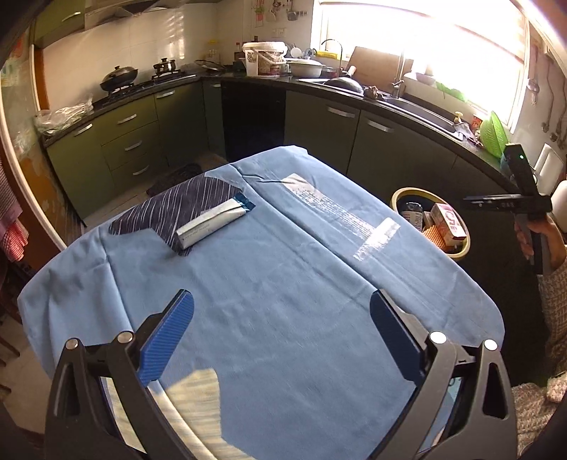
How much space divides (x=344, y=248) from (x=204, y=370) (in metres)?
0.23

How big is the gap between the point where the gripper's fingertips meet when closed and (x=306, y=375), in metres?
0.12

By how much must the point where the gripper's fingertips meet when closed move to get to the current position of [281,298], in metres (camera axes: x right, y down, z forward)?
(0.001, 0.039, 0.106)

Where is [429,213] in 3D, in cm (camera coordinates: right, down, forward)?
(39.0, -4.8, 47.7)

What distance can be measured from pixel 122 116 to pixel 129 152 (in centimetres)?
28.8

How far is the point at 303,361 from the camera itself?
189 millimetres

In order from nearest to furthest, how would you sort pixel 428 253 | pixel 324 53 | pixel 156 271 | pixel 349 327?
pixel 349 327 → pixel 156 271 → pixel 428 253 → pixel 324 53

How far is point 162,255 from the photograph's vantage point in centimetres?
26.4

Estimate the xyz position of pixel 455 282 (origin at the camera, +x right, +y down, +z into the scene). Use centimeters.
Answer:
(26.9, 7.7, 25.0)

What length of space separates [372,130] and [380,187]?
0.804 ft

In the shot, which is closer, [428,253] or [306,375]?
[306,375]

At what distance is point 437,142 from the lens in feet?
1.81

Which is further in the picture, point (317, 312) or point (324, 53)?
point (324, 53)

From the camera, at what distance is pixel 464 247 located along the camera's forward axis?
0.36 metres

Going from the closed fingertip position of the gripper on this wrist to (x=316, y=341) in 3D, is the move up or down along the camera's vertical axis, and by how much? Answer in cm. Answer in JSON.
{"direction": "down", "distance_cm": 7.8}

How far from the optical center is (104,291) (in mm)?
213

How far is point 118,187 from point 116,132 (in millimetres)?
433

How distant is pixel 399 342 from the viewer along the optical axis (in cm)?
7.6

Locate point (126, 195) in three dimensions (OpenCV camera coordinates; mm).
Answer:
(-1226, -289, 1391)

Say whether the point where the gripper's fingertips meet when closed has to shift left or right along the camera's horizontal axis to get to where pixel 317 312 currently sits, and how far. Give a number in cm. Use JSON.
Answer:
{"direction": "right", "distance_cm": 4.0}

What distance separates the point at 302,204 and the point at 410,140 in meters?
0.59

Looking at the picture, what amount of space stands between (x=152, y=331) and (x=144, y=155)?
1710mm

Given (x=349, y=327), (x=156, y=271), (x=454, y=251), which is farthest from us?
(x=454, y=251)

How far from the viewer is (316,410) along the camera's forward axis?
0.15 metres

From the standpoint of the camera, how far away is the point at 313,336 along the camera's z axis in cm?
20.8

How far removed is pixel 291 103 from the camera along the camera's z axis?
91.9 cm
